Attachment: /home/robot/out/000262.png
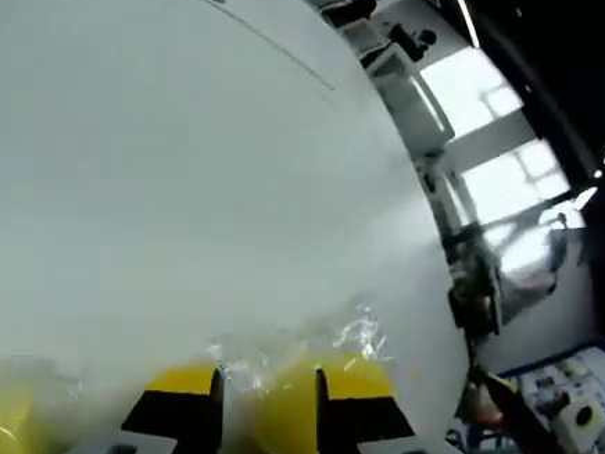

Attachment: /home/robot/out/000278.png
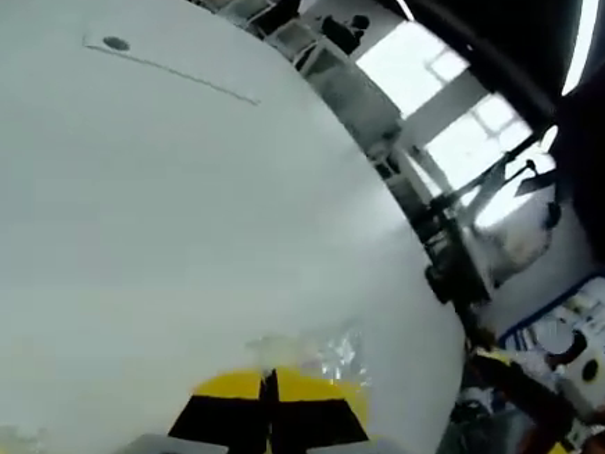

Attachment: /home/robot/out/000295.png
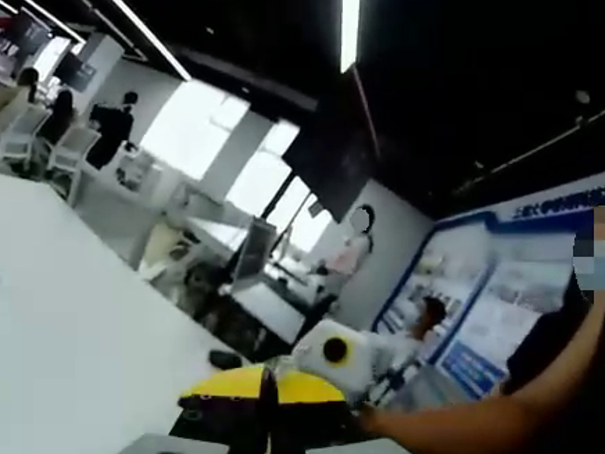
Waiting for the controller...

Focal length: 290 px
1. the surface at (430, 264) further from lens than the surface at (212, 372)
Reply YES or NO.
YES.
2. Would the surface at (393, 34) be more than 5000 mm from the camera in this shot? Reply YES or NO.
NO.
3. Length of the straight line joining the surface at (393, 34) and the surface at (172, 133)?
Just about 4256 mm.
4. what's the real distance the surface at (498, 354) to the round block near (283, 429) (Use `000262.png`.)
My estimate is 4576 mm.
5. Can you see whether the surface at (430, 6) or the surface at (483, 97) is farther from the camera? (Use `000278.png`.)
I think the surface at (483, 97).
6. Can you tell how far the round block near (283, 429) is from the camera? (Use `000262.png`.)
Maybe 117 mm.
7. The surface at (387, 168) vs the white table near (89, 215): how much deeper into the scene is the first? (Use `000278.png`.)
Just about 2051 mm.
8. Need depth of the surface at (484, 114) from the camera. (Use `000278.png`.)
3768 mm from the camera.
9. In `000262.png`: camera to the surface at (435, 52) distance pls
Close to 4406 mm.
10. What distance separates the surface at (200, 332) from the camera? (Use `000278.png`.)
It's roughly 160 mm from the lens.
